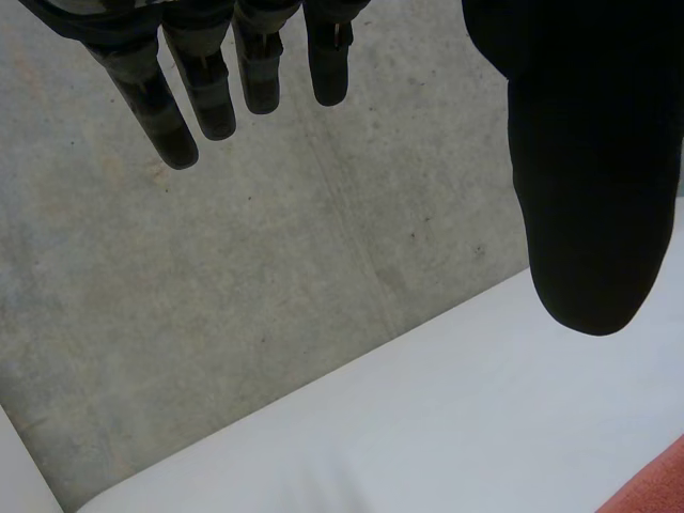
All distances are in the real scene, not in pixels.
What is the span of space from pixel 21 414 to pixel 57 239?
0.256 meters

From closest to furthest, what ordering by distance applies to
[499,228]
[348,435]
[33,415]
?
[348,435]
[33,415]
[499,228]

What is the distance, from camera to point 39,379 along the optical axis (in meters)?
0.601

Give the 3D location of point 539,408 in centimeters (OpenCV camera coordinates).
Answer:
(18.9, 14.4, 40.2)

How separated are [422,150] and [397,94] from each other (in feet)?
0.345

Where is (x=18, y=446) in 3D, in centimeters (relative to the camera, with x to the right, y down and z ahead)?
(-44.8, 25.8, 57.6)

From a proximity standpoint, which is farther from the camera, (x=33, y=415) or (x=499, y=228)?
(x=499, y=228)

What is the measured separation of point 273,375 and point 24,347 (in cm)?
36.0

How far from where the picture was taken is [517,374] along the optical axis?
1.554 feet

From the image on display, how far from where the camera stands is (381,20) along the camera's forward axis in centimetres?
71.1

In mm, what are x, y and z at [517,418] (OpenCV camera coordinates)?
(169, 153, 402)

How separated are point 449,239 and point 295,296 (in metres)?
0.297

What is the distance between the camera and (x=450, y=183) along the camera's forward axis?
29.90 inches

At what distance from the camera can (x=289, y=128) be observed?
2.224ft

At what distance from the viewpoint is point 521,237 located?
31.69 inches

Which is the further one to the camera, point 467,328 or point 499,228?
point 499,228

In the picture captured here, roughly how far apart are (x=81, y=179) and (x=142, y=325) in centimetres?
23.1

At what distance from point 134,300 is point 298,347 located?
0.868ft

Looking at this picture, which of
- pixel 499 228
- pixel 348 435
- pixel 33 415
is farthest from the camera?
pixel 499 228

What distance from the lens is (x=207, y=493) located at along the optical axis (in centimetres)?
50.3

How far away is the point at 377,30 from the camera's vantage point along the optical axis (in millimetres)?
710

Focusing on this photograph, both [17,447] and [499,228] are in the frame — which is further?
[499,228]

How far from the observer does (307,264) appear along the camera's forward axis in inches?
27.39
